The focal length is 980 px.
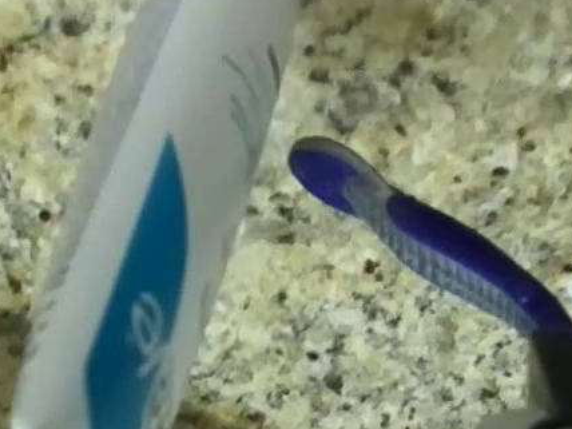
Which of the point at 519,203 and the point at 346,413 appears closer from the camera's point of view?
the point at 519,203

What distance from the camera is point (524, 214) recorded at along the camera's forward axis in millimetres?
318

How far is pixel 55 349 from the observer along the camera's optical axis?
132 mm

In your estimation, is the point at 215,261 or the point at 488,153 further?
the point at 488,153

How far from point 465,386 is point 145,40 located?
8.31 inches

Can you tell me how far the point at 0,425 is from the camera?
34.0 cm

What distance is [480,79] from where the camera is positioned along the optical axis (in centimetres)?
29.1

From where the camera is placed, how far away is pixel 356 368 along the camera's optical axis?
1.227 feet

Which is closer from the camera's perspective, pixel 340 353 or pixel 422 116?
pixel 422 116

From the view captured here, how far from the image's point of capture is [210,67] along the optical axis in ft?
0.668

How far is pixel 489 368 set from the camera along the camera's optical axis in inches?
14.31

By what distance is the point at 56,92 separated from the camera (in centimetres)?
31.6

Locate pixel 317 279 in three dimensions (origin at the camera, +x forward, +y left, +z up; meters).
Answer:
(0.350, -0.012, -0.023)

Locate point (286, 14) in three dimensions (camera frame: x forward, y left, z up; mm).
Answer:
(252, -1, 50)

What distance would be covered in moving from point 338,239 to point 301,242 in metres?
0.013

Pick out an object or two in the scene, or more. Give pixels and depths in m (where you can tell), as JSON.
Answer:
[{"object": "blue stick shaver", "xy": [455, 247]}, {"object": "white-and-blue tube", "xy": [161, 266], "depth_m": 0.155}]

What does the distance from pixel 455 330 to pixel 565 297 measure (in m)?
0.043
